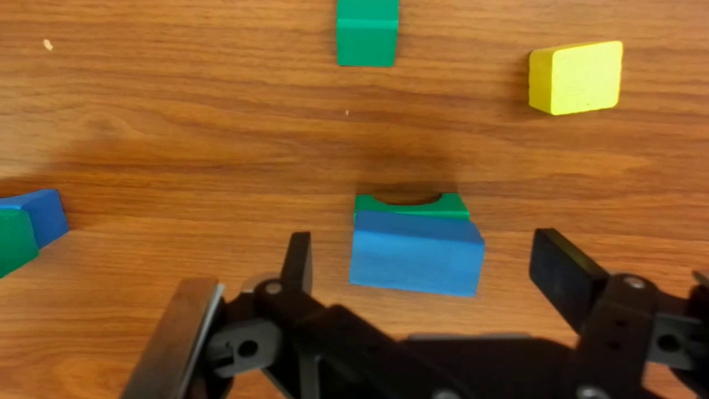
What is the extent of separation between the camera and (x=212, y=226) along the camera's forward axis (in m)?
0.26

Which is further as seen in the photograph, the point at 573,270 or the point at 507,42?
the point at 507,42

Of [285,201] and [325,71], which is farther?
[285,201]

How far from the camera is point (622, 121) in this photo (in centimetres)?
21.9

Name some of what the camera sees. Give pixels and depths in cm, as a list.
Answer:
- green arch [452, 205]: 22.1 cm
- blue rectangular block [417, 254]: 18.8 cm

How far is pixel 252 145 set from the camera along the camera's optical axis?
0.779ft

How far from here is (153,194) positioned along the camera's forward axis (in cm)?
25.2

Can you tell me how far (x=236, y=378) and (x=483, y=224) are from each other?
210mm

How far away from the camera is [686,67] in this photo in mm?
208

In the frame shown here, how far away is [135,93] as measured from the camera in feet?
0.76

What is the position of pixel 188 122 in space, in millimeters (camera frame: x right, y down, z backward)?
(-97, -46, -236)

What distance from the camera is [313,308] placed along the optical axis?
0.10 meters

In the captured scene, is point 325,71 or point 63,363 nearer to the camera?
point 325,71

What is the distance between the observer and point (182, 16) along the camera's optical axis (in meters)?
0.22

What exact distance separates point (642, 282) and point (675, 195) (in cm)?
15.5

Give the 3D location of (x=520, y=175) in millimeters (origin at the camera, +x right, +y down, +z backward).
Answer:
(95, -14, -233)

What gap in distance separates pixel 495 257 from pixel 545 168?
0.200 feet

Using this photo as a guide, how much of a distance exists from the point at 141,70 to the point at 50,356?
0.751 feet
